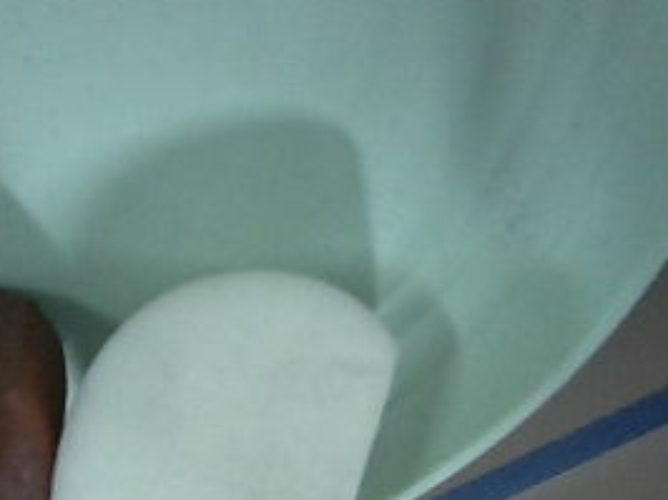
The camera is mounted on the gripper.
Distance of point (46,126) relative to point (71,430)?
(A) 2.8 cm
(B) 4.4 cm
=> B
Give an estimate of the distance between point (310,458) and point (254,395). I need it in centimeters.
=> 1.2 cm
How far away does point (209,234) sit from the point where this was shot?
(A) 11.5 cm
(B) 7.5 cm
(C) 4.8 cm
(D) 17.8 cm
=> D
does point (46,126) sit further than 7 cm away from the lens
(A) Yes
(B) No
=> A
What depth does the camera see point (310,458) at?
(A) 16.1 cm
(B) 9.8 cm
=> A
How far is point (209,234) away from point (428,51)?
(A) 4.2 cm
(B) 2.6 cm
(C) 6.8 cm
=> A
